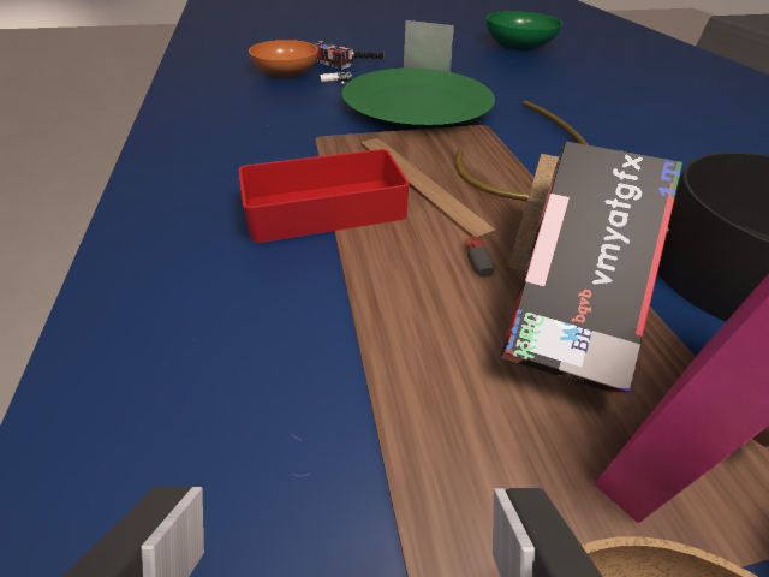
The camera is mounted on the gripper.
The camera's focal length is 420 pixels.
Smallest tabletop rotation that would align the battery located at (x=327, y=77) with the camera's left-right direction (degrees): 20
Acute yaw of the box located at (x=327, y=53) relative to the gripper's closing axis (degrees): 39
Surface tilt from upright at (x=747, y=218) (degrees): 8
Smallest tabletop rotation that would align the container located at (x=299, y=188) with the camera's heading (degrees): 72
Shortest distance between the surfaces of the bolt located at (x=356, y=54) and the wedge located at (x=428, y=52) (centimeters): 6
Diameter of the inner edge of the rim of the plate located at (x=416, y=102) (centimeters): 19
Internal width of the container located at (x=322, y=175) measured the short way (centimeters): 6
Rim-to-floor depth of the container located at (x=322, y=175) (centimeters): 3
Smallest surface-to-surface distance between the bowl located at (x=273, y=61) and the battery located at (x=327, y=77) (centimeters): 2
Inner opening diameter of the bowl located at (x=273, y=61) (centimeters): 9
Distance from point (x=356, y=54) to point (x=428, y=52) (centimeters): 14
